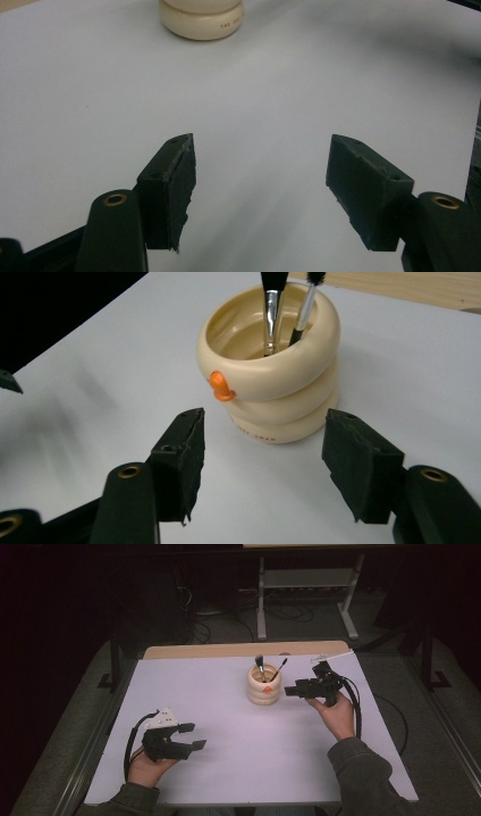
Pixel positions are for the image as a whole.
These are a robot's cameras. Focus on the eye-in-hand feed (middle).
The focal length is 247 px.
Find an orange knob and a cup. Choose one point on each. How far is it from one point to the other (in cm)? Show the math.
Orange knob: pixel (220, 387), depth ≈ 15.6 cm
Cup: pixel (271, 369), depth ≈ 14.5 cm
Gap in the image plane ≈ 3.2 cm
Depth gap = 15.6 - 14.5 = 1.1 cm
Distance = √(gap in the image plane² + depth gap²) = √(3.2² + 1.1²) = 3.4 cm
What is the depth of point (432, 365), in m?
0.214
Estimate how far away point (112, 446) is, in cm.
27.8
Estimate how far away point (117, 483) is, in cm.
6.2
